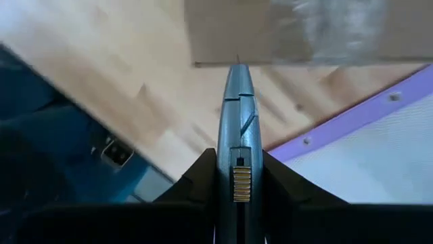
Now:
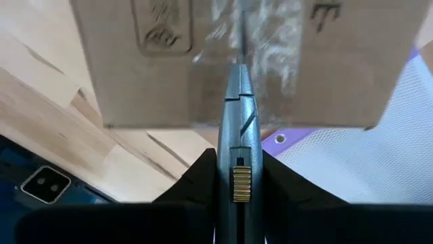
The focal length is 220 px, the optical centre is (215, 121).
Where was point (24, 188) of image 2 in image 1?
[104, 153]
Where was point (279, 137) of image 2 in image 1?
[306, 139]
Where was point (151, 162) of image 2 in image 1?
[193, 146]
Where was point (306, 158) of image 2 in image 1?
[329, 161]
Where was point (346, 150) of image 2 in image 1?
[371, 160]
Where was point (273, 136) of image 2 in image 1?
[301, 138]
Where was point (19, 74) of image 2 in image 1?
[104, 70]
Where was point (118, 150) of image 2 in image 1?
[168, 133]
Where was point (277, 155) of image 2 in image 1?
[301, 155]
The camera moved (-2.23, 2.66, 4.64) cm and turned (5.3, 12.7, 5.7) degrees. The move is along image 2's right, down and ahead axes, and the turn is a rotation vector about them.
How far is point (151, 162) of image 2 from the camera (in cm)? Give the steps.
In image 1: (193, 146)
Lens distortion: small
Corrected for the turn = (193, 146) rotated by (-5.3, -12.7, -5.7) degrees = (145, 173)
Disparity in y = 173 - 162 = 11 px
Pixels from centre = 173 - 121 = 52 px
Depth = (focal length × move down - pixels from centre × move ahead) / disparity = (220 × 2.66 - 52 × 4.64) / 11 = (585.2 - 241.28) / 11 = 343.92 / 11 = 31.3 cm
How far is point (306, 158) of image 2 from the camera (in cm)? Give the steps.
In image 1: (329, 161)
Lens distortion: small
Corrected for the turn = (329, 161) rotated by (-5.3, -12.7, -5.7) degrees = (278, 170)
Disparity in x = 278 - 306 = -28 px
Pixels from centre = 278 - 215 = 63 px
Depth = (focal length × move right - pixels from centre × move ahead) / disparity = (220 × (-2.23) - 63 × 4.64) / (-28) = (-490.6 - 292.32) / (-28) = -782.92 / (-28) = 28.0 cm
